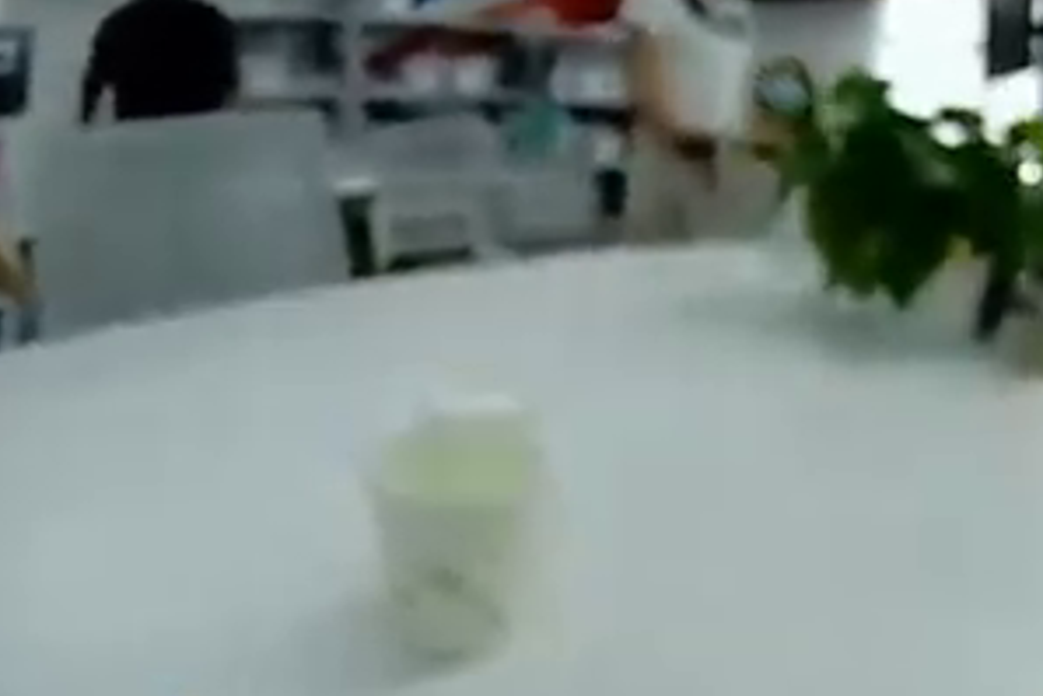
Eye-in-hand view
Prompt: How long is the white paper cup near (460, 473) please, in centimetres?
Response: Measured end to end, the white paper cup near (460, 473) is approximately 11.5 cm.

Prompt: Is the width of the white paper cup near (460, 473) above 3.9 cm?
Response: Yes.

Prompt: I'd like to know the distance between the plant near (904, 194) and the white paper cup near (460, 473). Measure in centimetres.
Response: The white paper cup near (460, 473) lies at a distance from the plant near (904, 194) of about 58.4 cm.

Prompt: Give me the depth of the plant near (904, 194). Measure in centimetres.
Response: The plant near (904, 194) has a depth from the camera of 69.0 cm.

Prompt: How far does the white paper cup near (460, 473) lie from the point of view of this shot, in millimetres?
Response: The white paper cup near (460, 473) sits 296 mm from the camera.

